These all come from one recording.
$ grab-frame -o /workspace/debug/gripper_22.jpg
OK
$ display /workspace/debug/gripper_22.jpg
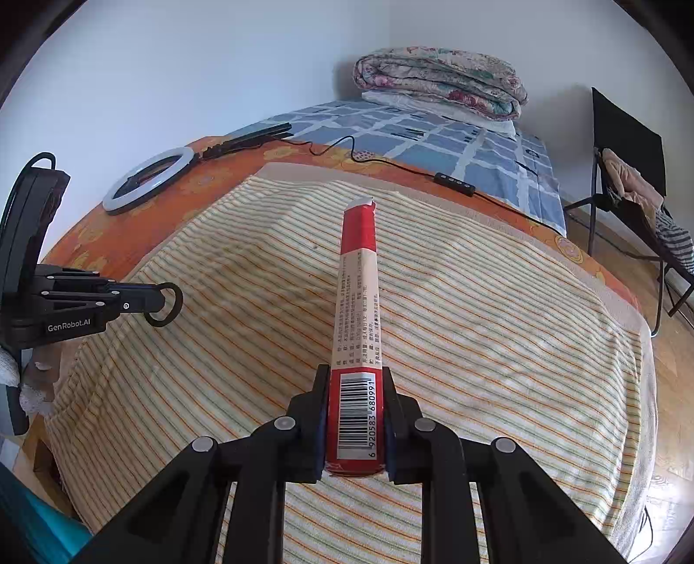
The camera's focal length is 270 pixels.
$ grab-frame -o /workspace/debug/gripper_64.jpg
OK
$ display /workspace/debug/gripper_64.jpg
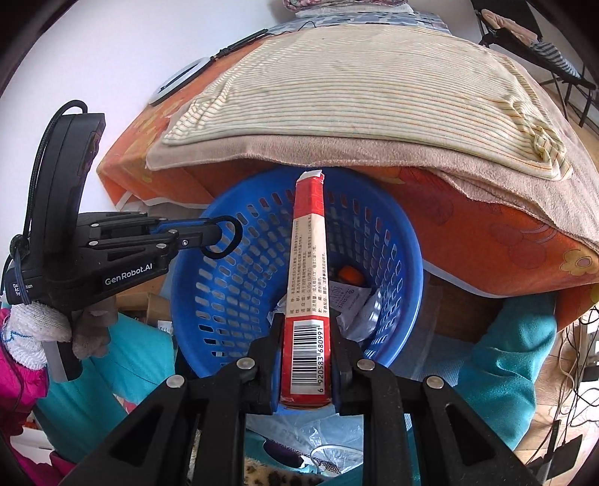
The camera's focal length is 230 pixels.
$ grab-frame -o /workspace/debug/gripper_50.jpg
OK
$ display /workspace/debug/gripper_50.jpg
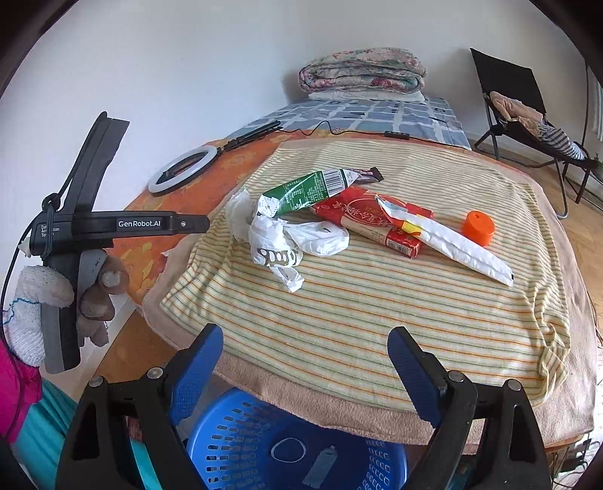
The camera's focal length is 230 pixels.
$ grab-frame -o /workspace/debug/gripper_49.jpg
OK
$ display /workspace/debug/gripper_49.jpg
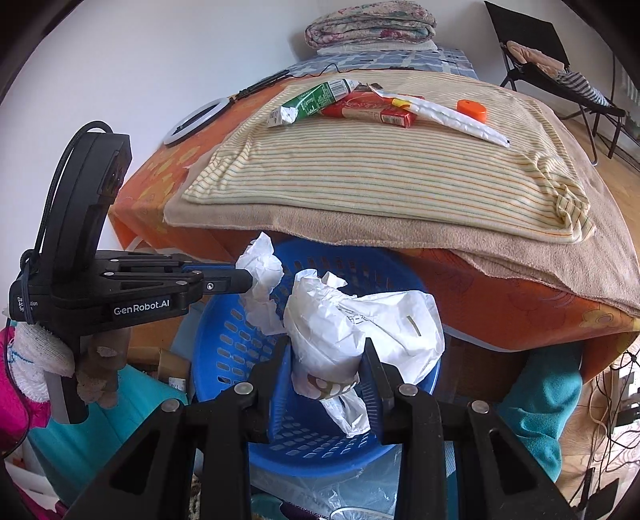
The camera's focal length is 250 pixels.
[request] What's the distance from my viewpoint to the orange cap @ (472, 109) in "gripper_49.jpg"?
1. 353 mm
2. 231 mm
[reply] 2
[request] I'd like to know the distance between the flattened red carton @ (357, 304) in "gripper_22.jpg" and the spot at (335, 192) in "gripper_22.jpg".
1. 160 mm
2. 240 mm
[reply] 2
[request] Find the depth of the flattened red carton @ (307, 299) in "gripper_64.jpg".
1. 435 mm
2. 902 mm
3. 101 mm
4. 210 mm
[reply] 3
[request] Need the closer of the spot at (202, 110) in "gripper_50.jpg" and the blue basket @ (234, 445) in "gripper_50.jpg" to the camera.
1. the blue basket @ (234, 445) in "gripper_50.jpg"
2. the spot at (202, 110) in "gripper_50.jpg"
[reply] 1
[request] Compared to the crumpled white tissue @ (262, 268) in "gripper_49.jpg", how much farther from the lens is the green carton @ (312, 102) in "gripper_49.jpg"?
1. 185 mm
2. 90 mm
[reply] 2
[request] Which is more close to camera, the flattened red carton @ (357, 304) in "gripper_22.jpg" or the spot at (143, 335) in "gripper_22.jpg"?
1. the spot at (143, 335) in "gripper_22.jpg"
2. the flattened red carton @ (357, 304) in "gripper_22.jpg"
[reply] 2
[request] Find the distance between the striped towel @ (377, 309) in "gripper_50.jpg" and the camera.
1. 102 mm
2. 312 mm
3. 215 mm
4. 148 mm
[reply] 3
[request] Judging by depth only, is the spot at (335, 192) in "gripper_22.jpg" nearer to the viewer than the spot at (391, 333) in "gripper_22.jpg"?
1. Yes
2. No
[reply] 2
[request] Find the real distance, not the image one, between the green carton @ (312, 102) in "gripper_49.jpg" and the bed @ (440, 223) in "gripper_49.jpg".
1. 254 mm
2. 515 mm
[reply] 1
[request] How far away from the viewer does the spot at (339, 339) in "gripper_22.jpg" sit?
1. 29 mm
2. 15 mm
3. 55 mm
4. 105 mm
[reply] 4
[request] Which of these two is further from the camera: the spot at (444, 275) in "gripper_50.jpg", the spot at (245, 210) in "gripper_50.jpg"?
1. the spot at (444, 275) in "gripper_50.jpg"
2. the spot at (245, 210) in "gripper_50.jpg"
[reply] 2
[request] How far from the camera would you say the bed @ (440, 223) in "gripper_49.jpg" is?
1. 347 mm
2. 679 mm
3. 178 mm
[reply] 3
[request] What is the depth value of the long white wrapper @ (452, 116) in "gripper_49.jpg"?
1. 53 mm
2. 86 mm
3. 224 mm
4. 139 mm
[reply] 3
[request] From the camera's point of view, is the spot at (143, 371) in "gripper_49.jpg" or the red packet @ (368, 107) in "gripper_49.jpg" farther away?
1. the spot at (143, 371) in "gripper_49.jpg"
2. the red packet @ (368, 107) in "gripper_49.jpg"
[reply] 1
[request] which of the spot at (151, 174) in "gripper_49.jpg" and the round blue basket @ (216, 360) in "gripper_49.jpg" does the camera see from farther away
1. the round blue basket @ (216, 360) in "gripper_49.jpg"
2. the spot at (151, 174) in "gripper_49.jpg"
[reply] 2
